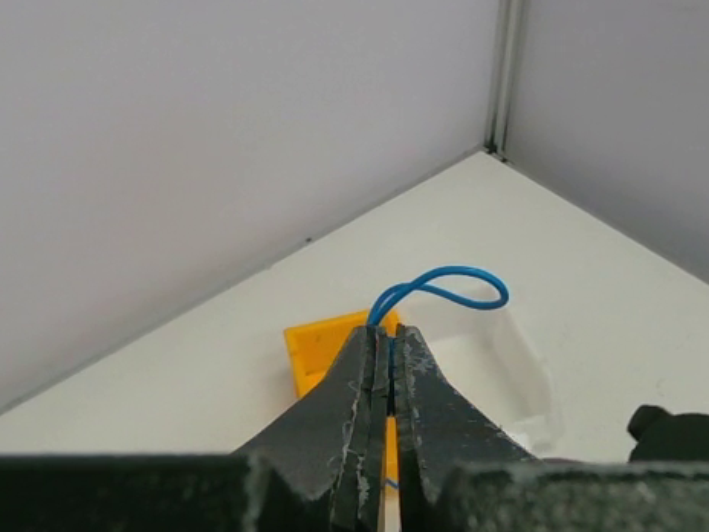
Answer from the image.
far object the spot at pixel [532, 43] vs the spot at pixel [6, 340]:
the spot at pixel [532, 43]
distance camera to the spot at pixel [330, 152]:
33.5 in
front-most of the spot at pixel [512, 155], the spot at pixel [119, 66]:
the spot at pixel [119, 66]
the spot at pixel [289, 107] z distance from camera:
30.3 in
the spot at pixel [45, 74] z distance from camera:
23.0 in
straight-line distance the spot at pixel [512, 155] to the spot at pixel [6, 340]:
29.5 in
